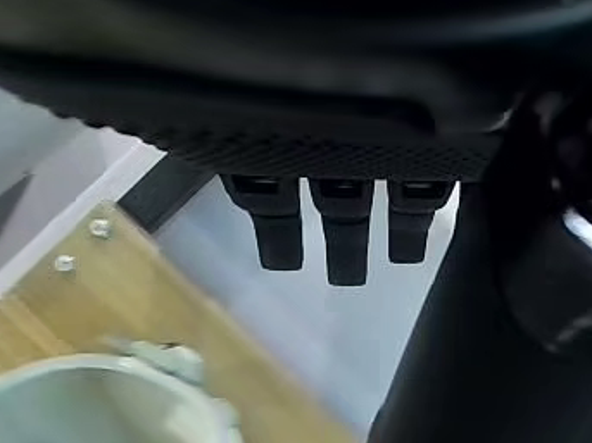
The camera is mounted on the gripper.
Looking at this photo, what's the depth of pixel (527, 345), in inches? Answer: 2 in
Guess how far pixel (107, 104) is from the lens. Answer in inches. Answer: 3 in
Find the real distance, not the image one, between pixel (527, 345) and pixel (145, 62). Answer in inches. Answer: 2 in
